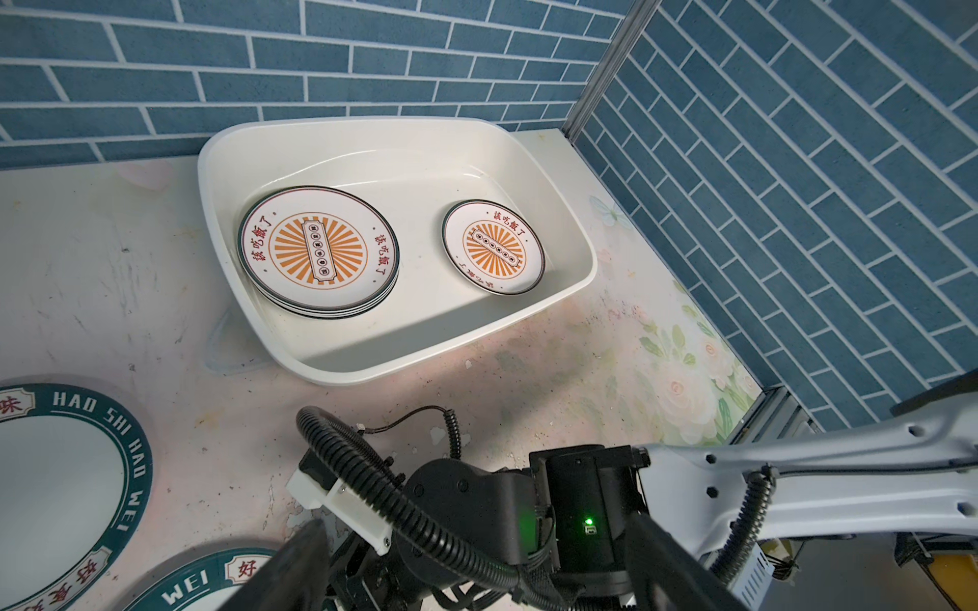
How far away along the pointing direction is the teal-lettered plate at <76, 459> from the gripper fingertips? about 6.1 in
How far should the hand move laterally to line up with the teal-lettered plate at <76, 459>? left: 13.1 in
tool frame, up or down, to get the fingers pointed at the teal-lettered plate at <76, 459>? down
